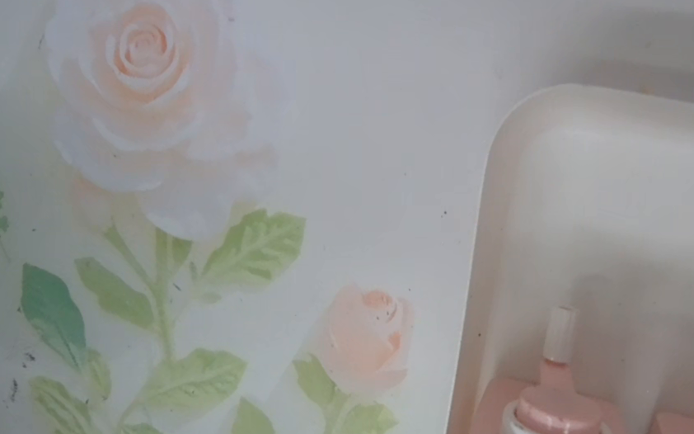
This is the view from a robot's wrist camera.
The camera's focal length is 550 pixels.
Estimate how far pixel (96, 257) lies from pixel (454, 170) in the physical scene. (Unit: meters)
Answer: 0.179m.
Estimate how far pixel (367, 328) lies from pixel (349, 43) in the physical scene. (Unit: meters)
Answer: 0.112m.
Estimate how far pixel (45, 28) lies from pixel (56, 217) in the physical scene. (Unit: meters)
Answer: 0.079m.
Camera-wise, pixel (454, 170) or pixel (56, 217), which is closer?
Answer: Pixel (454, 170).
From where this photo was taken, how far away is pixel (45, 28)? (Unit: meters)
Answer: 0.294m.
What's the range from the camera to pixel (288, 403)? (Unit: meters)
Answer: 0.264m.
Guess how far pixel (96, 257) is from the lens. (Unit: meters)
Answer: 0.295m.
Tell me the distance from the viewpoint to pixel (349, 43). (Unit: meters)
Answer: 0.243m.
